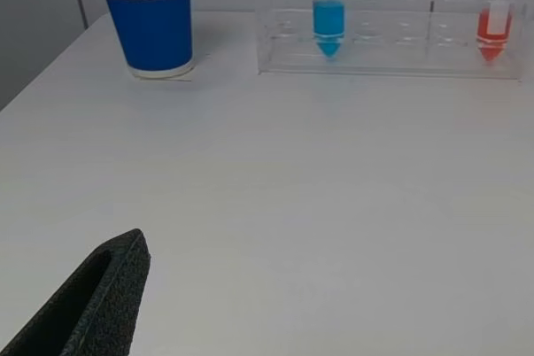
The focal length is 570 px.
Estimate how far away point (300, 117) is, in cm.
45.8
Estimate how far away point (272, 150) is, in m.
0.419
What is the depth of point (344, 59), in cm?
52.7
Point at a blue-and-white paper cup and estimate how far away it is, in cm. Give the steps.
Position in the image: (152, 10)
Edges: (109, 14), (192, 12)
Size in pixels = √((192 − 109)² + (14 − 12)²) = 83 px
Physical size ≈ 6.7 cm
Distance from the camera = focal length × physical size / size in pixels = 570 × 6.7 / 83 = 46.0 cm
